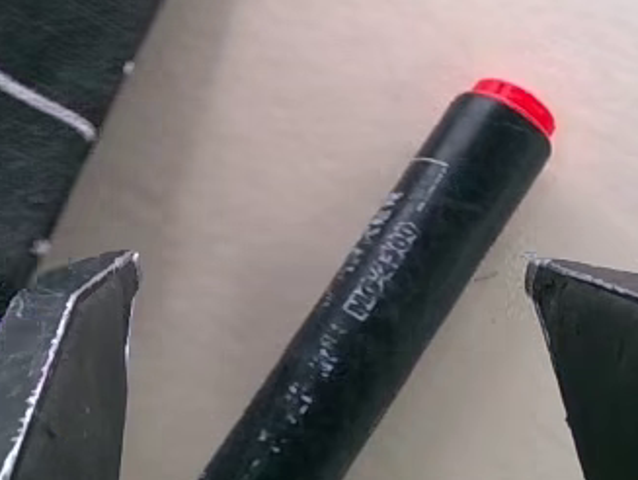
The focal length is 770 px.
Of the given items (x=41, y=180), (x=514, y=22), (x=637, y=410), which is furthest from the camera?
(x=514, y=22)

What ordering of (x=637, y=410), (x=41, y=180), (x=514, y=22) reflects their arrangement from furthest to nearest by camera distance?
(x=514, y=22)
(x=41, y=180)
(x=637, y=410)

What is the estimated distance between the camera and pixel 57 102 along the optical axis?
12.1 cm

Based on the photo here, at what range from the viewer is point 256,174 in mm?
148

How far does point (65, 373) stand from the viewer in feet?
0.226

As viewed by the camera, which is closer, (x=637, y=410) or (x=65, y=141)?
(x=637, y=410)

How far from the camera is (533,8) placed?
16.0 centimetres

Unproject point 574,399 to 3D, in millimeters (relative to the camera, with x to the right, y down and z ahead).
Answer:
(30, 19, 95)

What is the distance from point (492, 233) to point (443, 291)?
0.014m

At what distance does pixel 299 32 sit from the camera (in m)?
0.155

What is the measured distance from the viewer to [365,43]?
0.156 meters

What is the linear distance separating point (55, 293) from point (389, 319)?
2.43 inches

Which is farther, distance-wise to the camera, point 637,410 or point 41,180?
point 41,180

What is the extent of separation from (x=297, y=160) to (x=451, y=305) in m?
0.041

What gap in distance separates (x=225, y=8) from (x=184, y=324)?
0.213 feet

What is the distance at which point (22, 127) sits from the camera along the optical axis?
117 millimetres

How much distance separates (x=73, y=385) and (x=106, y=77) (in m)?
0.070

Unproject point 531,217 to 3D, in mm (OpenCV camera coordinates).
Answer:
(41, -5, 152)

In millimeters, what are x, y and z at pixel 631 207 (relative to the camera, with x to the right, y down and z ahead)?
(61, -6, 153)

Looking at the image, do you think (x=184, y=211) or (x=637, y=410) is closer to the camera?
(x=637, y=410)

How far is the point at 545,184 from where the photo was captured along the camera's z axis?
15.3 cm

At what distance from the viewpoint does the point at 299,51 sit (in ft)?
0.506
